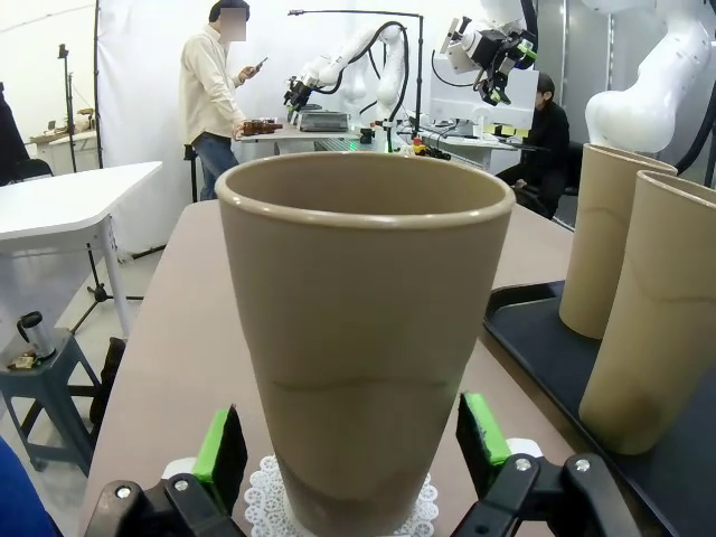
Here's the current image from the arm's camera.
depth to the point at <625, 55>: 2408 millimeters
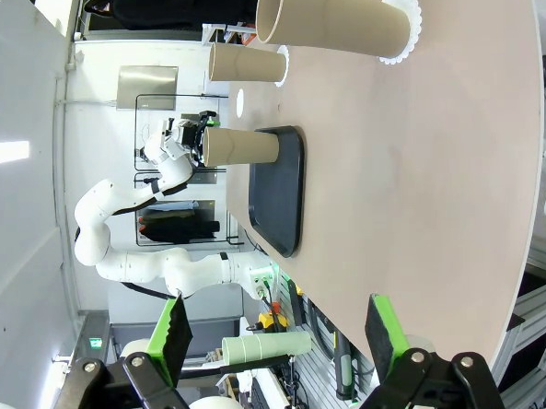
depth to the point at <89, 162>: 3957 millimeters
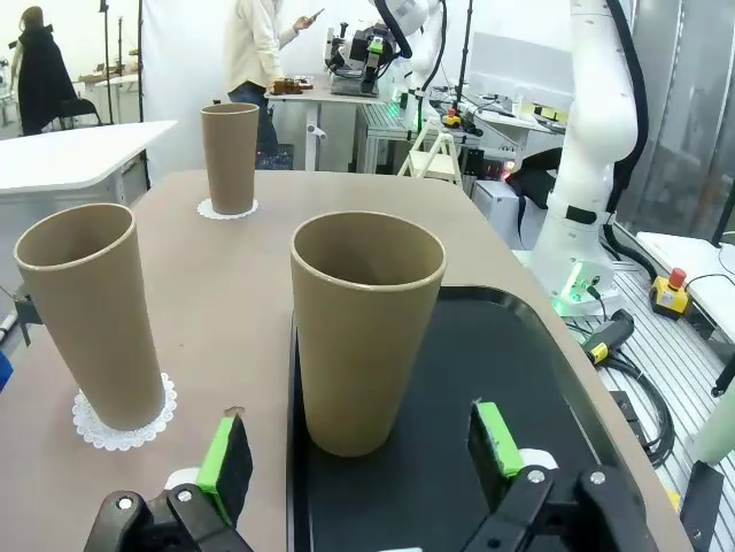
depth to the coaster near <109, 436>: 269 millimeters
